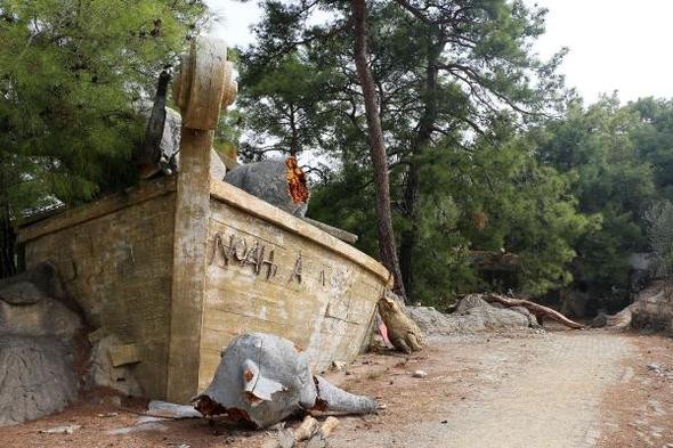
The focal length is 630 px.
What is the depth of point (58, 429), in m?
4.281
